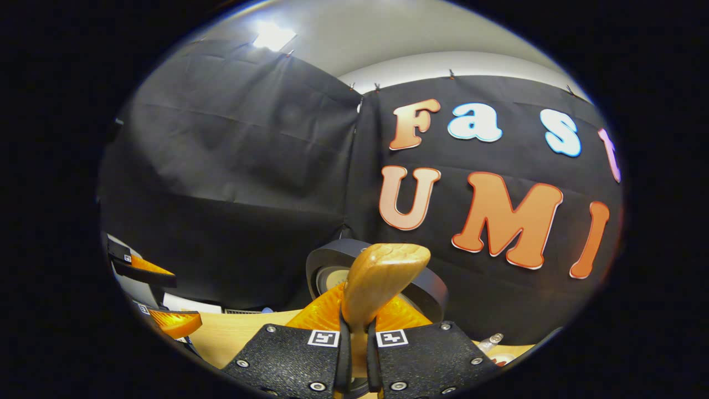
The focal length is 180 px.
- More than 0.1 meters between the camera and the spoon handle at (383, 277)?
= no
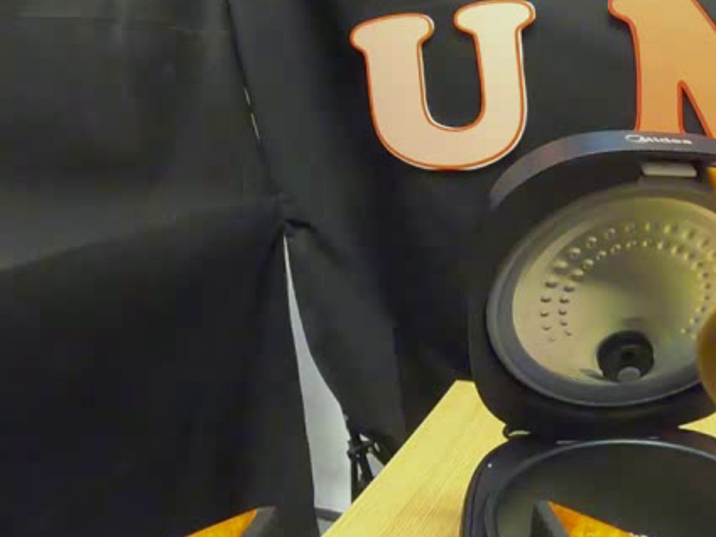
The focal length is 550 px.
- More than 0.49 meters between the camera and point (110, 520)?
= yes
